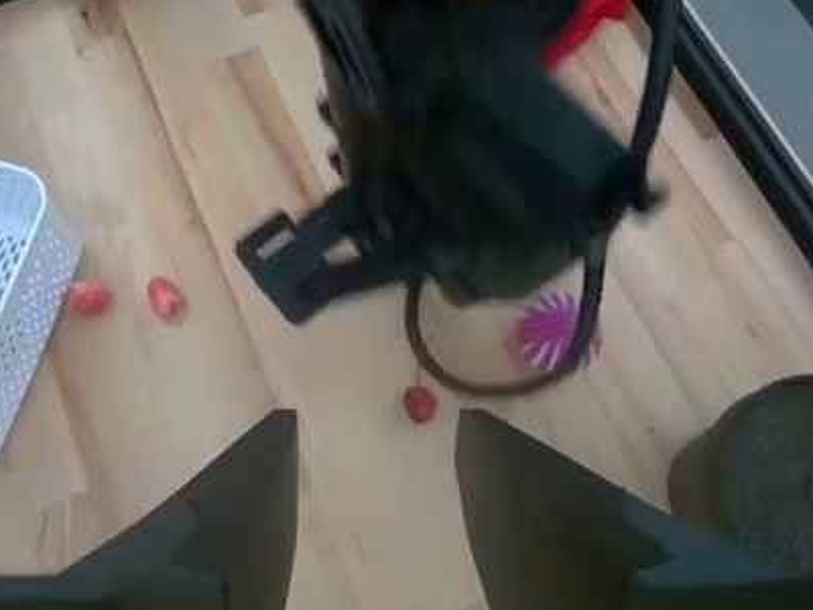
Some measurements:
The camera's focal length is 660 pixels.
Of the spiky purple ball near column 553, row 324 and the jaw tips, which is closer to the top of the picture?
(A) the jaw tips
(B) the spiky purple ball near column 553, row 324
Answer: B
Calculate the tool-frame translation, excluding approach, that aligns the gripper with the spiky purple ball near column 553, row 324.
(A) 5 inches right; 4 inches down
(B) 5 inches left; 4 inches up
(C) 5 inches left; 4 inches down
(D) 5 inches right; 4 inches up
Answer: A
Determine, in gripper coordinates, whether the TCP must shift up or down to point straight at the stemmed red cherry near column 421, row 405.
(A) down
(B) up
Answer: A
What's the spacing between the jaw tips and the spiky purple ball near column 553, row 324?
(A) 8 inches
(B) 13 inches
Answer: B
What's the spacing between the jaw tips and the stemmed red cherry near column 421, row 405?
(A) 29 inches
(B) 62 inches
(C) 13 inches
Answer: C
